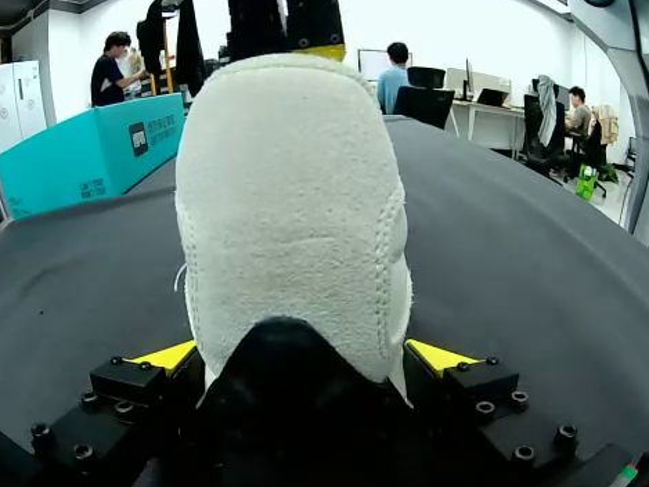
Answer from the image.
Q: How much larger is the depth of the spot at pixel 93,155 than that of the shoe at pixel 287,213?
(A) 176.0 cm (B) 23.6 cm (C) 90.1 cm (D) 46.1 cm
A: B
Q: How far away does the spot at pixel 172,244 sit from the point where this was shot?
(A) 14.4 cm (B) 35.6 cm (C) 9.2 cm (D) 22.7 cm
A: D
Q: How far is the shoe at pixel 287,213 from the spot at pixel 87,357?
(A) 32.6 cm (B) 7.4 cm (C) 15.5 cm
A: C
